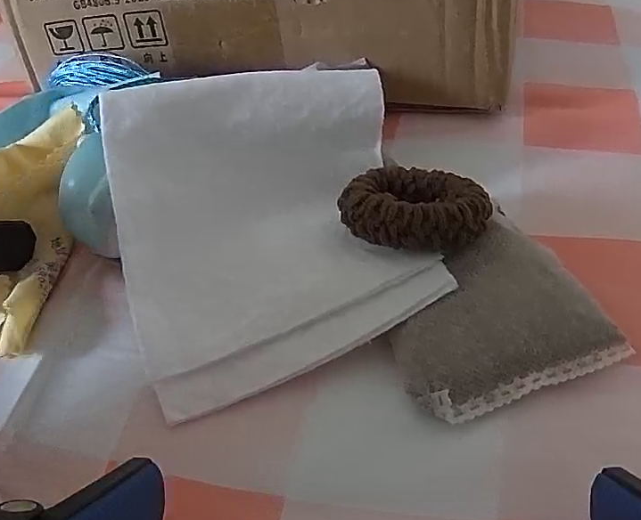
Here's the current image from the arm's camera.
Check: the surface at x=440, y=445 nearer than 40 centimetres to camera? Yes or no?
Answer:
yes
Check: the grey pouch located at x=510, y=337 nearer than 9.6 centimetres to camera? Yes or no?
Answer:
no
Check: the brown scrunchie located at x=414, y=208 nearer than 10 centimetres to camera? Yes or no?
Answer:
no
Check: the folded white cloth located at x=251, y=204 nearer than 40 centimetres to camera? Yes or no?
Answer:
yes
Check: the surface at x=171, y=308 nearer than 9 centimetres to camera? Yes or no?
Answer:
no
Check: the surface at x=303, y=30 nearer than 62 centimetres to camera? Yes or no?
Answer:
yes
